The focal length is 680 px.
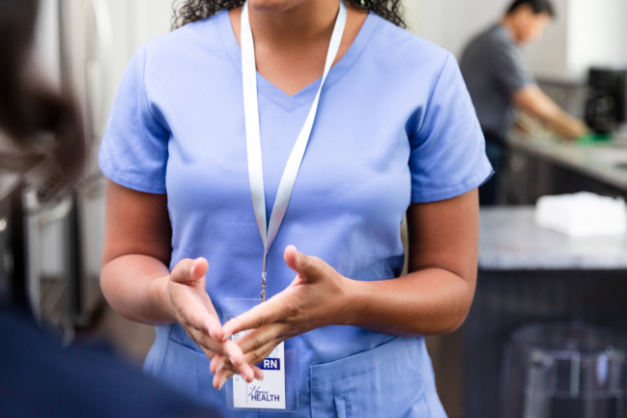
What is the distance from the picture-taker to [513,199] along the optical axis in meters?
4.18

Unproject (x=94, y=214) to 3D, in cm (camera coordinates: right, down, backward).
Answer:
(-111, 3, -345)

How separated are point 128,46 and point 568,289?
7.72 feet

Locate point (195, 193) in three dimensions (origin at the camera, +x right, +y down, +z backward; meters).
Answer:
(-0.15, -0.02, -0.86)

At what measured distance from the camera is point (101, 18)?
2.85 metres

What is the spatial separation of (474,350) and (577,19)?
2.95 m

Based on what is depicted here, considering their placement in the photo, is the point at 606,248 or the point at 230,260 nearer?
the point at 230,260

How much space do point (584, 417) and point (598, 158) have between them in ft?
5.71

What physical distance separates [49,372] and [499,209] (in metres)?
2.33

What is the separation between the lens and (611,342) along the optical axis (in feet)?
6.85

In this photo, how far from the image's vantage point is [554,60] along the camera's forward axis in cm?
466

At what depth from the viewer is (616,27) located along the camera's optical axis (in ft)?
13.9

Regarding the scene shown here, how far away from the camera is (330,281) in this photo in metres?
0.77

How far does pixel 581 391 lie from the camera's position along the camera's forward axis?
2008 mm

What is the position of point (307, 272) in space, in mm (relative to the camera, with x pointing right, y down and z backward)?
(-6, 69, -738)

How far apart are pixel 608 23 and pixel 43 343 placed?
14.7 ft

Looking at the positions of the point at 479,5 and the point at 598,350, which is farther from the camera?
the point at 479,5

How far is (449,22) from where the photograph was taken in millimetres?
5547

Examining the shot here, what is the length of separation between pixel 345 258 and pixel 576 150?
3.13 meters

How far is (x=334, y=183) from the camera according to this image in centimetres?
86

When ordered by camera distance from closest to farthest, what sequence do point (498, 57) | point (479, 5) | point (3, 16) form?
point (3, 16) < point (498, 57) < point (479, 5)

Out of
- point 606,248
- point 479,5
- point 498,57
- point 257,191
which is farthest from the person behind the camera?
point 479,5

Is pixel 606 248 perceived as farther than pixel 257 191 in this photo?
Yes
